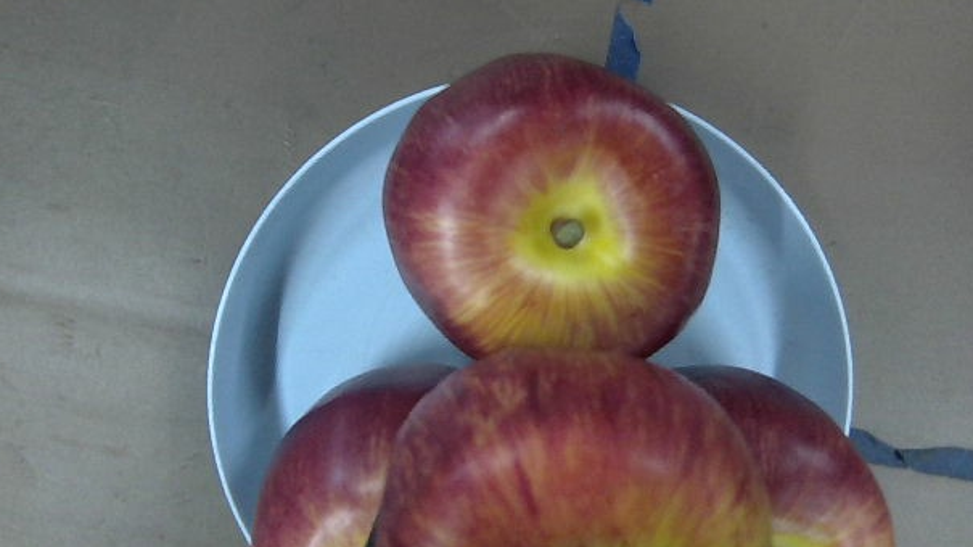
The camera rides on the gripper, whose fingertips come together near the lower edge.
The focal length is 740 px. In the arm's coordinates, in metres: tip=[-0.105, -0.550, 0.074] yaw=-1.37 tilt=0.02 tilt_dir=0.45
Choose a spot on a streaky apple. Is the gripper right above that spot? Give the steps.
Streaky apple: at (576, 499)
Where the gripper would land: (533, 441)
Gap right in the image ≈ 0.001 m
Gap up in the image ≈ 0.028 m, after correcting for the viewing angle (in raw pixels, the point is below the landing spot)
Image right, in the arm's axes = (cos(yaw), sin(yaw)) = (cos(-1.37), sin(-1.37)) = (0.199, -0.980)
Image up, in the arm's axes = (-sin(yaw), cos(yaw)) = (0.980, 0.199)
Move = gap right · image right + gap up · image up = 0.001 · (0.199, -0.980) + 0.028 · (0.980, 0.199) = (0.028, 0.005) m
New position = tip + move = (-0.105, -0.550) + (0.028, 0.005) = (-0.077, -0.545) m
Distance to move = √(0.028² + 0.005²) = 0.028 m
Lined up (within 0.02 m)? 0.028 ≥ 0.02, so no
